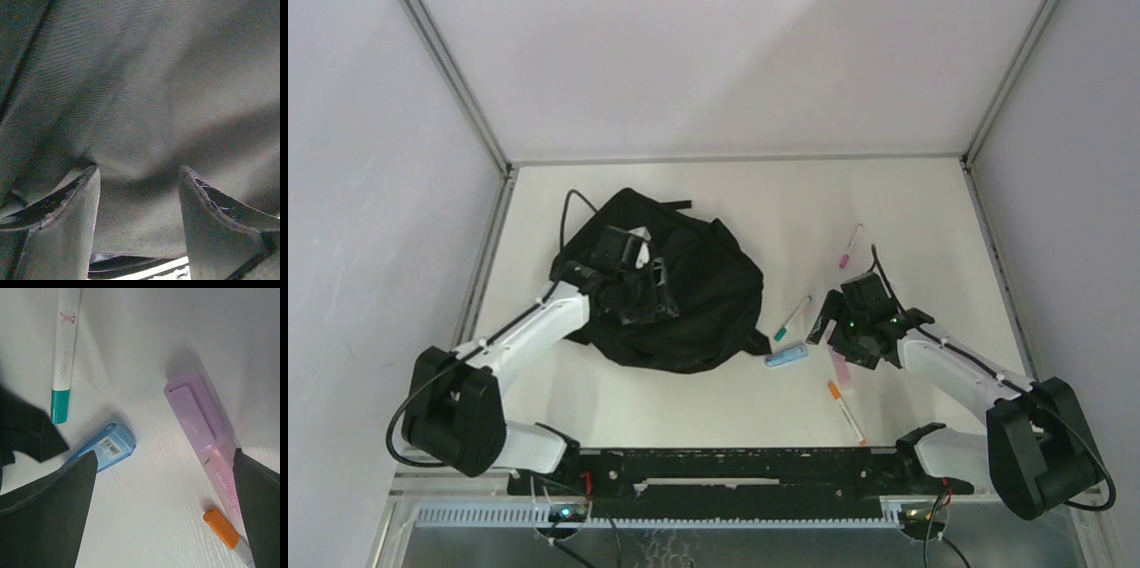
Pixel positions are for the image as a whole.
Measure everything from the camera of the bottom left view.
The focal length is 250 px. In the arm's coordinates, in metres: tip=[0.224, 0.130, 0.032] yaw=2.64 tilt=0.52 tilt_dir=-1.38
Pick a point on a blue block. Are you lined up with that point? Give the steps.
Blue block: pixel (107, 447)
Where the gripper would land: (178, 435)
Error right in the picture: about -0.048 m
Error up in the picture: about -0.012 m
Picture right, in the arm's axes = (cos(yaw), sin(yaw)) = (cos(2.64), sin(2.64)) = (-0.877, 0.481)
Picture up, in the arm's axes = (-sin(yaw), cos(yaw)) = (-0.481, -0.877)
Move = error right * picture right + error up * picture up = -0.048 * (-0.877, 0.481) + (-0.012) * (-0.481, -0.877) = (0.048, -0.013) m
Goal = tip + move = (0.224, 0.130) + (0.048, -0.013) = (0.272, 0.117) m
Distance to move = sqrt(0.048^2 + (-0.013)^2) = 0.050 m
Lined up (within 0.02 m)? 0.050 >= 0.02, so no
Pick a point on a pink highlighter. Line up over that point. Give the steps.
Pink highlighter: pixel (206, 434)
Where the gripper would land: (178, 435)
Error right in the picture: about 0.022 m
Error up in the picture: about 0.011 m
Picture right, in the arm's axes = (cos(yaw), sin(yaw)) = (cos(2.64), sin(2.64)) = (-0.877, 0.481)
Picture up, in the arm's axes = (-sin(yaw), cos(yaw)) = (-0.481, -0.877)
Move = error right * picture right + error up * picture up = 0.022 * (-0.877, 0.481) + 0.011 * (-0.481, -0.877) = (-0.025, 0.001) m
Goal = tip + move = (0.224, 0.130) + (-0.025, 0.001) = (0.199, 0.131) m
Distance to move = sqrt((-0.025)^2 + 0.001^2) = 0.025 m
Lined up to begin with (within 0.02 m)? 0.025 >= 0.02, so no
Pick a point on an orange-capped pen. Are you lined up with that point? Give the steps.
Orange-capped pen: pixel (224, 529)
Where the gripper would land: (178, 435)
Error right in the picture: about 0.040 m
Error up in the picture: about -0.071 m
Picture right, in the arm's axes = (cos(yaw), sin(yaw)) = (cos(2.64), sin(2.64)) = (-0.877, 0.481)
Picture up, in the arm's axes = (-sin(yaw), cos(yaw)) = (-0.481, -0.877)
Move = error right * picture right + error up * picture up = 0.040 * (-0.877, 0.481) + (-0.071) * (-0.481, -0.877) = (-0.001, 0.082) m
Goal = tip + move = (0.224, 0.130) + (-0.001, 0.082) = (0.223, 0.212) m
Distance to move = sqrt((-0.001)^2 + 0.082^2) = 0.082 m
Lined up (within 0.02 m)? 0.082 >= 0.02, so no
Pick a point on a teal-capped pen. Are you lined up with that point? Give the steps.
Teal-capped pen: pixel (61, 358)
Where the gripper would land: (178, 435)
Error right in the picture: about -0.083 m
Error up in the picture: about 0.047 m
Picture right, in the arm's axes = (cos(yaw), sin(yaw)) = (cos(2.64), sin(2.64)) = (-0.877, 0.481)
Picture up, in the arm's axes = (-sin(yaw), cos(yaw)) = (-0.481, -0.877)
Move = error right * picture right + error up * picture up = -0.083 * (-0.877, 0.481) + 0.047 * (-0.481, -0.877) = (0.050, -0.081) m
Goal = tip + move = (0.224, 0.130) + (0.050, -0.081) = (0.274, 0.049) m
Distance to move = sqrt(0.050^2 + (-0.081)^2) = 0.095 m
Lined up (within 0.02 m)? 0.095 >= 0.02, so no
